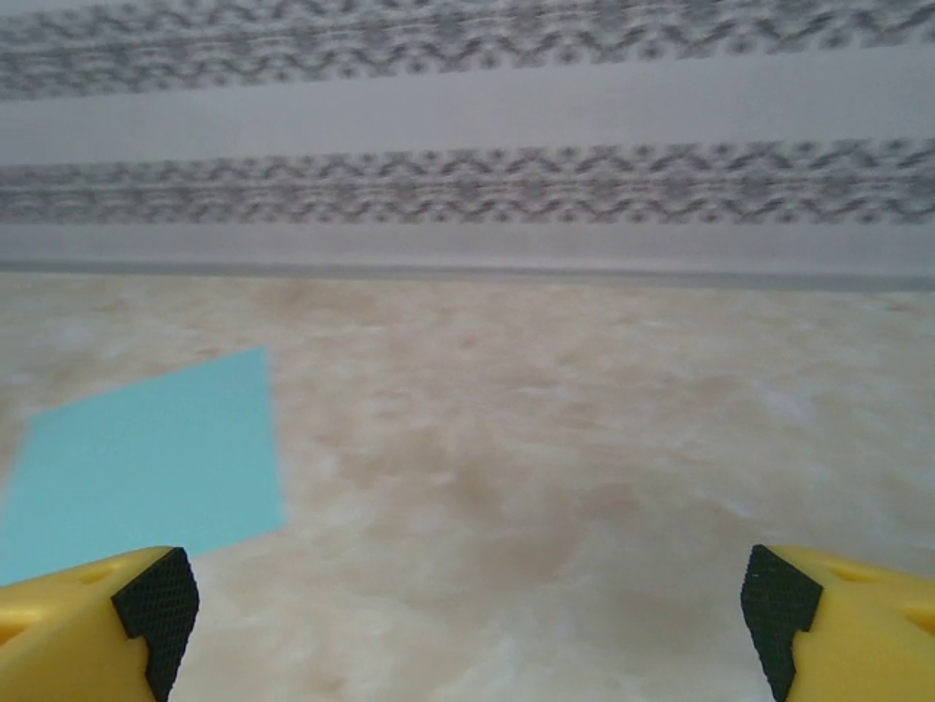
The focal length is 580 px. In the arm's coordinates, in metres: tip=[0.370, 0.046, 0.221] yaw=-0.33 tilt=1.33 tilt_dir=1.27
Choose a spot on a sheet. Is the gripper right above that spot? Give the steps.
Sheet: pixel (148, 468)
Going straight down, the gripper lands: below the picture
Gap right in the picture ≈ -0.253 m
Gap up in the picture ≈ 0.213 m
Picture right, in the arm's axes = (cos(yaw), sin(yaw)) = (cos(-0.33), sin(-0.33)) = (0.946, -0.324)
Picture up, in the arm's axes = (-sin(yaw), cos(yaw)) = (0.324, 0.946)
Move = gap right * picture right + gap up * picture up = -0.253 * (0.946, -0.324) + 0.213 * (0.324, 0.946) = (-0.170, 0.283) m
Target = tip + move = (0.370, 0.046) + (-0.170, 0.283) = (0.200, 0.329) m
Length of the move = sqrt((-0.170)^2 + 0.283^2) = 0.330 m
Lined up (within 0.02 m)? 0.330 >= 0.02, so no
